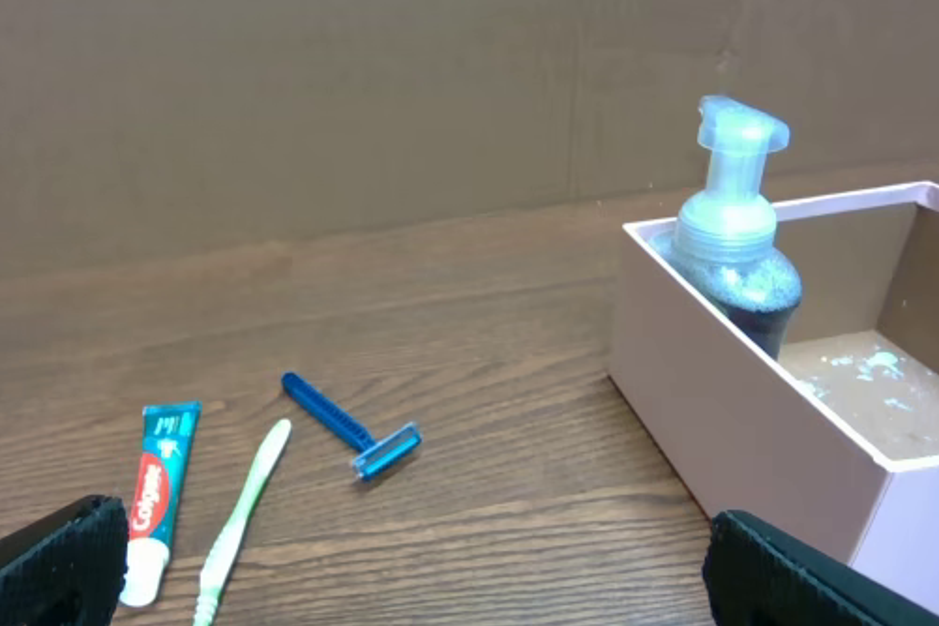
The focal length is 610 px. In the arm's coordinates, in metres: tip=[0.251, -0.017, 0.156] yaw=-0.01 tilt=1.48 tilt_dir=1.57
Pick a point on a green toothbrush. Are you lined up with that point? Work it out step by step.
Green toothbrush: at (222, 555)
Where the gripper would land if lowered straight down: below the picture
Error right in the picture ≈ -0.104 m
Error up in the picture ≈ 0.123 m
Picture right, in the arm's axes = (cos(yaw), sin(yaw)) = (cos(-0.01), sin(-0.01)) = (1.000, -0.010)
Picture up, in the arm's axes = (-sin(yaw), cos(yaw)) = (0.010, 1.000)
Move = error right × picture right + error up × picture up = -0.104 × (1.000, -0.010) + 0.123 × (0.010, 1.000) = (-0.103, 0.124) m
New position = tip + move = (0.251, -0.017) + (-0.103, 0.124) = (0.148, 0.107) m
Length of the move = √((-0.103)² + 0.124²) = 0.161 m
Lined up (within 0.02 m)? 0.161 ≥ 0.02, so no
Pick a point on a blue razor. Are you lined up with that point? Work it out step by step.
Blue razor: at (385, 452)
Where the gripper would land if lowered straight down: below the picture
Error right in the picture ≈ -0.028 m
Error up in the picture ≈ 0.178 m
Picture right, in the arm's axes = (cos(yaw), sin(yaw)) = (cos(-0.01), sin(-0.01)) = (1.000, -0.010)
Picture up, in the arm's axes = (-sin(yaw), cos(yaw)) = (0.010, 1.000)
Move = error right × picture right + error up × picture up = -0.028 × (1.000, -0.010) + 0.178 × (0.010, 1.000) = (-0.026, 0.178) m
New position = tip + move = (0.251, -0.017) + (-0.026, 0.178) = (0.225, 0.161) m
Length of the move = √((-0.026)² + 0.178²) = 0.180 m
Lined up (within 0.02 m)? 0.180 ≥ 0.02, so no
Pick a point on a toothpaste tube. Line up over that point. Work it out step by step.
Toothpaste tube: at (173, 418)
Where the gripper would land if lowered straight down: below the picture
Error right in the picture ≈ -0.160 m
Error up in the picture ≈ 0.219 m
Picture right, in the arm's axes = (cos(yaw), sin(yaw)) = (cos(-0.01), sin(-0.01)) = (1.000, -0.010)
Picture up, in the arm's axes = (-sin(yaw), cos(yaw)) = (0.010, 1.000)
Move = error right × picture right + error up × picture up = -0.160 × (1.000, -0.010) + 0.219 × (0.010, 1.000) = (-0.158, 0.221) m
New position = tip + move = (0.251, -0.017) + (-0.158, 0.221) = (0.093, 0.204) m
Length of the move = √((-0.158)² + 0.221²) = 0.272 m
Already lined up (within 0.02 m)? 0.272 ≥ 0.02, so no
